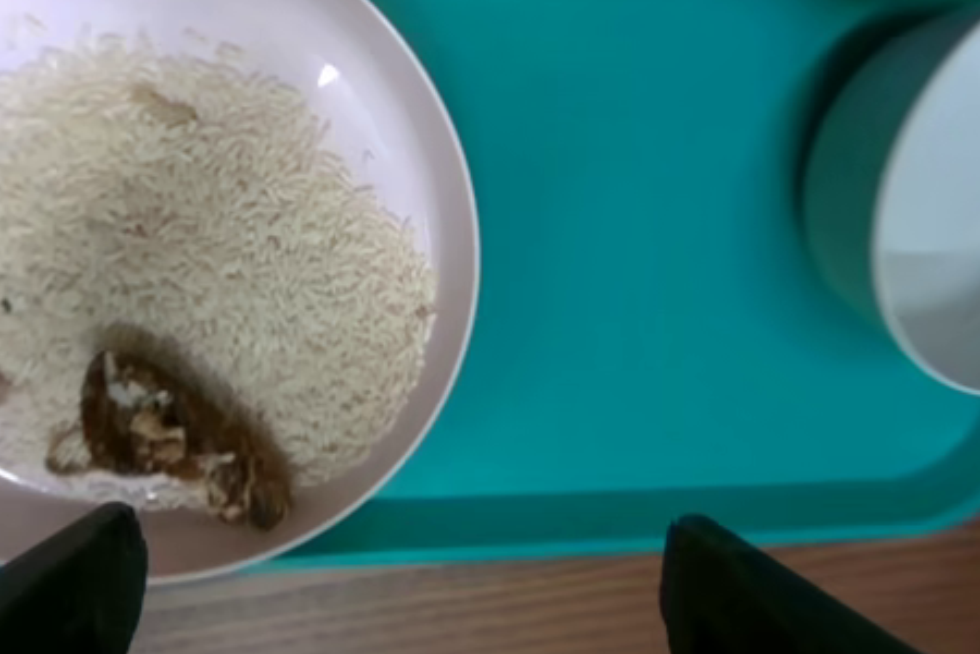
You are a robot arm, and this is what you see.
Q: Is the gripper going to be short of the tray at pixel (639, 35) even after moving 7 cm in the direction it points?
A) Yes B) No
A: A)
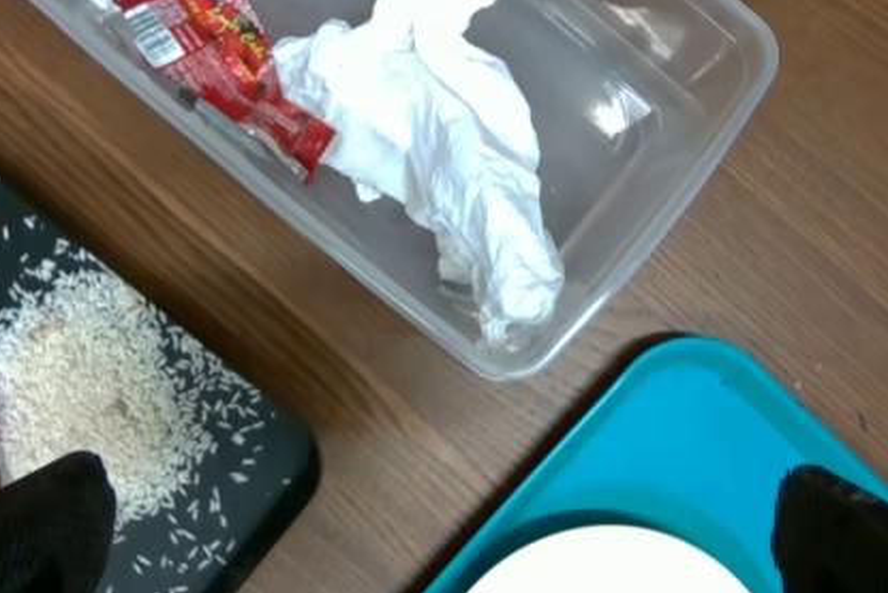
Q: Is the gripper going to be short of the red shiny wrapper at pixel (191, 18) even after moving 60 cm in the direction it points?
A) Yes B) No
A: B)
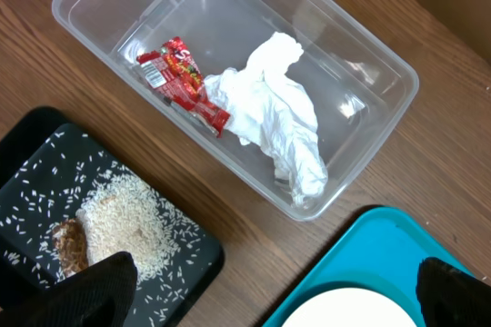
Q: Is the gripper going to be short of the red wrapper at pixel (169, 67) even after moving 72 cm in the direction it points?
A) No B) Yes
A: A)
